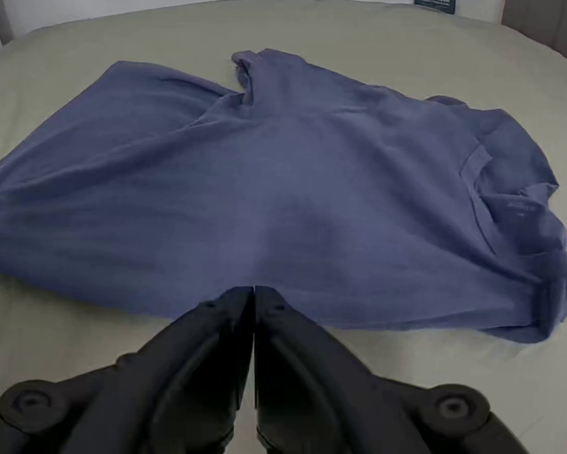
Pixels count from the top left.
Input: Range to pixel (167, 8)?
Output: around 703 mm
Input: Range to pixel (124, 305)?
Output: around 177 mm
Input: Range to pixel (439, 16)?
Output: around 644 mm
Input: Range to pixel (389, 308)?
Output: around 183 mm
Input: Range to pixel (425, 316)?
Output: around 179 mm
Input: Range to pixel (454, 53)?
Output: around 431 mm
